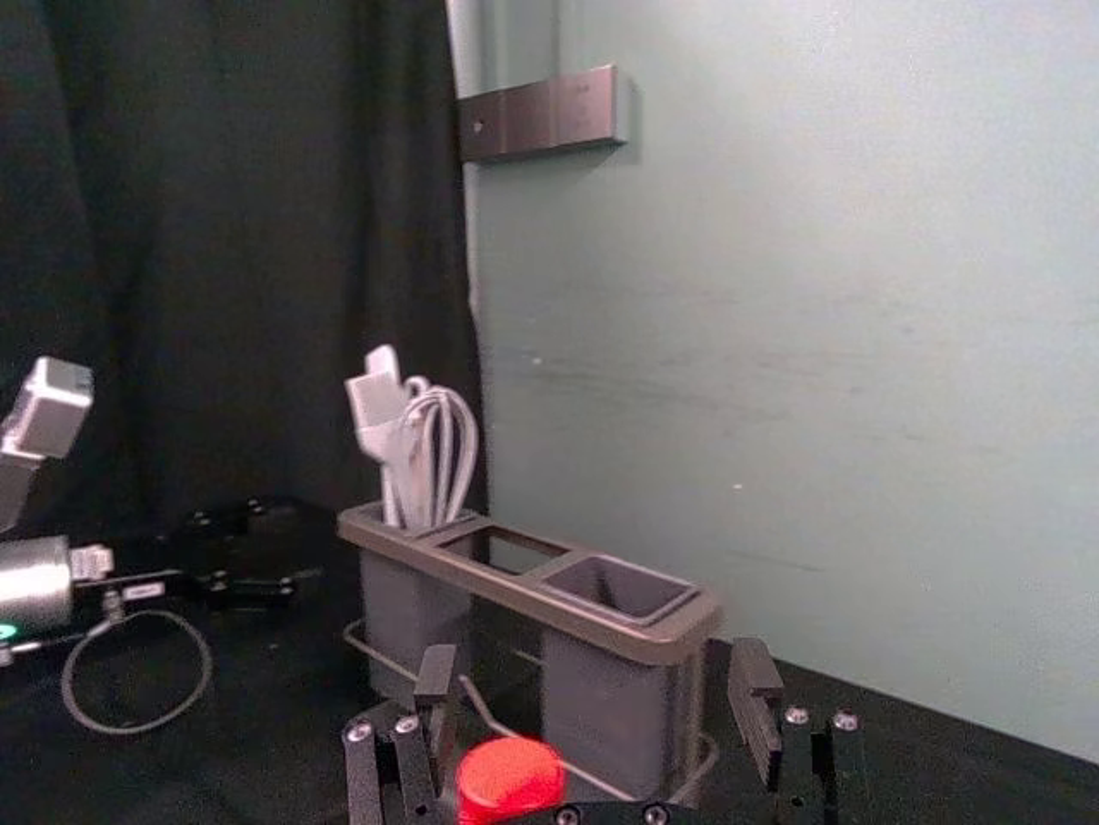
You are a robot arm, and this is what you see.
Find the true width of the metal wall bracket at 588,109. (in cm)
Probably around 8.9 cm.

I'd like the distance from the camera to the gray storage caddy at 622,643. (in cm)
28.0 cm or so.

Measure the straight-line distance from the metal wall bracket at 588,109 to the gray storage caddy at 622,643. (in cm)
Roughly 73.5 cm in a straight line.

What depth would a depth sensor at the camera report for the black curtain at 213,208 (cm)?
I'd estimate 83.2 cm.

